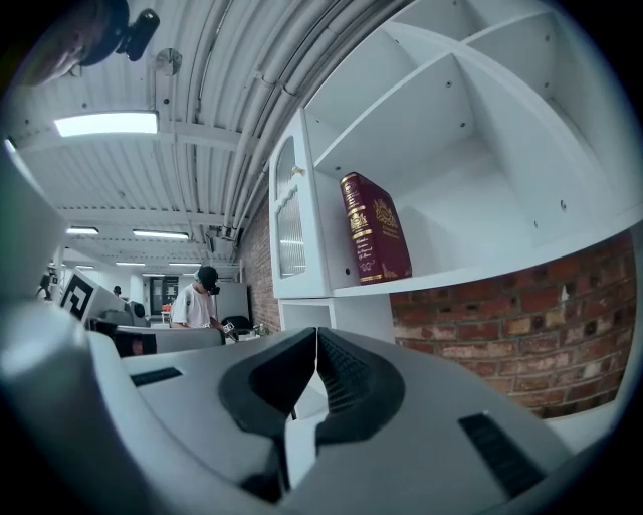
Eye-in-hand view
- greater camera distance (point (327,379), point (290,272)): Point (290,272).
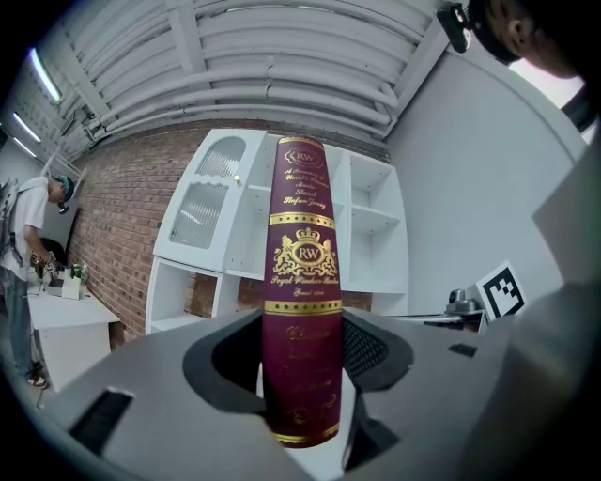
- greater camera distance (point (364,268), point (239,119)): Point (239,119).
